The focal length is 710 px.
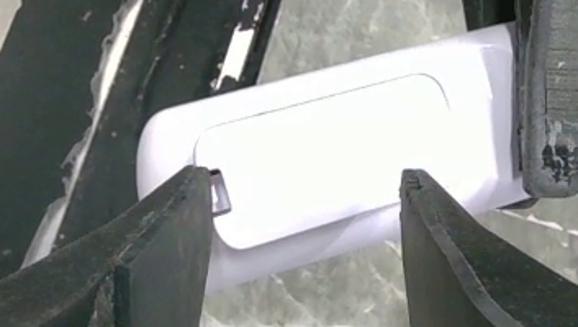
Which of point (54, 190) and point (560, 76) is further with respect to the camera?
point (54, 190)

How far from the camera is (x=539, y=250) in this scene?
397mm

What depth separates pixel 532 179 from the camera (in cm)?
16.0

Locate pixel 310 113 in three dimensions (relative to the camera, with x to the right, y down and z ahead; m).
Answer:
(0.005, -0.012, 0.165)

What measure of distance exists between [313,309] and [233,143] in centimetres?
22.1

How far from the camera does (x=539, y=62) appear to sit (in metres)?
0.159

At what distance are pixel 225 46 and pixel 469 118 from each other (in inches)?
9.11

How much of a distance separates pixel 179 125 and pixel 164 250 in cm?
6.5

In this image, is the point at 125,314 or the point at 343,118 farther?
the point at 343,118

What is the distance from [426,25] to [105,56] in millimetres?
180

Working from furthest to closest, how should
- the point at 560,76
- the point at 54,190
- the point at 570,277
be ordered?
the point at 570,277
the point at 54,190
the point at 560,76

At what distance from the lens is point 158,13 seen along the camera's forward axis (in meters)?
0.372

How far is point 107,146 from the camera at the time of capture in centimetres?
35.7

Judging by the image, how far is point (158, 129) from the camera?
0.170 m

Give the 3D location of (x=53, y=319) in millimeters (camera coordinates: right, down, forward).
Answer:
(-24, 16, 75)

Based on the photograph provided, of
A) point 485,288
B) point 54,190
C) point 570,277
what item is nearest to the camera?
point 485,288

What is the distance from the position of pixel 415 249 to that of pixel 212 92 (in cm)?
26.7

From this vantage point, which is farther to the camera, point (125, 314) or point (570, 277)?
point (570, 277)

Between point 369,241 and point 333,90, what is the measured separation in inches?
1.47

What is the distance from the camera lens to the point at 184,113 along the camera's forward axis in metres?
0.170

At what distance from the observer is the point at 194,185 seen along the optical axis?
5.26 inches

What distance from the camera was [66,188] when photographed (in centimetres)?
35.0

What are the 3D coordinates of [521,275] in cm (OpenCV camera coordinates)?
(2.9, 1.4, 8.8)
